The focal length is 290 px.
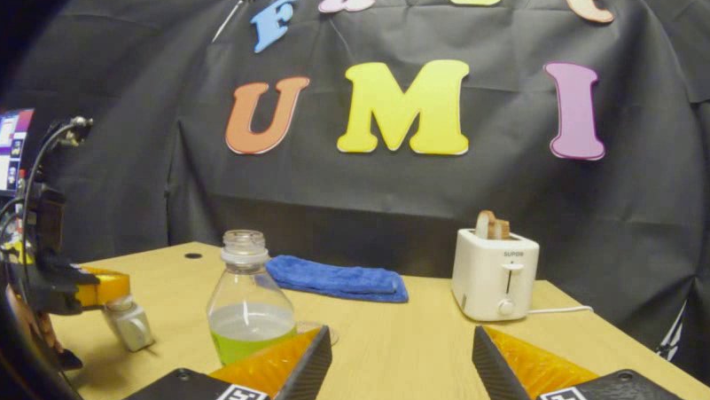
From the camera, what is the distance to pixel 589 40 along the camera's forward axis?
1.455 ft

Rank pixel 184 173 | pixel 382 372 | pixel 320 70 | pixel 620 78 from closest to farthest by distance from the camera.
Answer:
pixel 382 372
pixel 620 78
pixel 320 70
pixel 184 173

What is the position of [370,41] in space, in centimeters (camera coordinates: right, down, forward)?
(2.3, -52.5, 70.7)

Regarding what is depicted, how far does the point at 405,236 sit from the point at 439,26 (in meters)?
0.668

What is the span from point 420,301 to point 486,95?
54.3 cm

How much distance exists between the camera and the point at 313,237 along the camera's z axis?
72.6cm

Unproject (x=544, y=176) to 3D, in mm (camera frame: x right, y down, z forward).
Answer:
(402, -62, 504)

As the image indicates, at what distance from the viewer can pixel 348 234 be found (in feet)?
2.271

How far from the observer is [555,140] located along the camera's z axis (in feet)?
1.561

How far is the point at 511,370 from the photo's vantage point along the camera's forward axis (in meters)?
0.082

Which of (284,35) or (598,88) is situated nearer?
(598,88)

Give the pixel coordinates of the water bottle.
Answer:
(248, 299)

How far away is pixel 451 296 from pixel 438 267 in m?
0.121

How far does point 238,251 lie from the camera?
151 millimetres

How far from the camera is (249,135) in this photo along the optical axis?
2.714 feet

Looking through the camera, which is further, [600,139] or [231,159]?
[231,159]

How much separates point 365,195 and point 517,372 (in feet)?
1.962

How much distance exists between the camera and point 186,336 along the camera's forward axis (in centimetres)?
30.6
